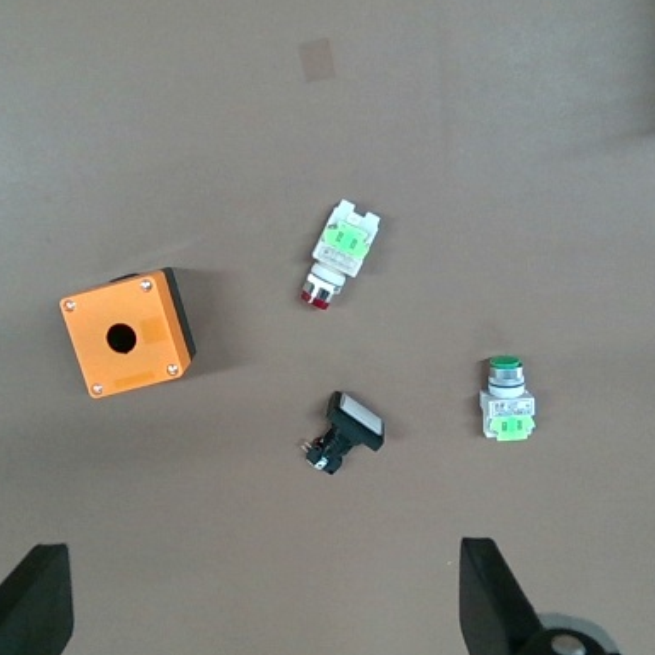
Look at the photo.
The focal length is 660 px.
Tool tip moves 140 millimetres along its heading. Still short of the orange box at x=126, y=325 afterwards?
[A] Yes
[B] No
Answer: A
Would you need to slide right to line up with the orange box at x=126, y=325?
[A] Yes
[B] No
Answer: B
